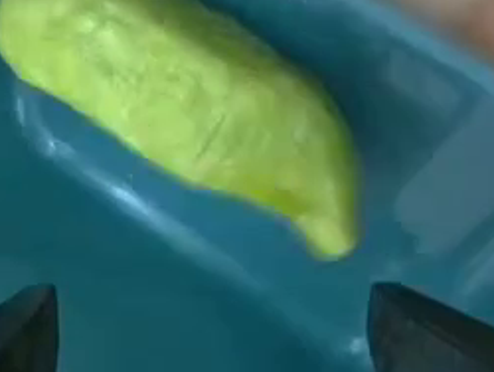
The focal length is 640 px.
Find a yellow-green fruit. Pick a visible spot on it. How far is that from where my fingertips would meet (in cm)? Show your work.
Where the fingertips would meet: pixel (213, 316), depth: about 11.0 cm
Yellow-green fruit: pixel (178, 99), depth: about 16.8 cm
Ahead = object depth - fingertip depth = 16.8 - 11.0 = 5.8 cm
Right of the fingertips: about -0.4 cm
Down from the fingertips: about -4.6 cm
Total distance = sqrt(ahead^2 + right^2 + down^2) = sqrt(5.8^2 + (-0.4)^2 + (-4.6)^2) = 7.4 cm
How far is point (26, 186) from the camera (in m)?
0.24
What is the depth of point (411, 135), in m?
0.19
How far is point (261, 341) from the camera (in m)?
0.23
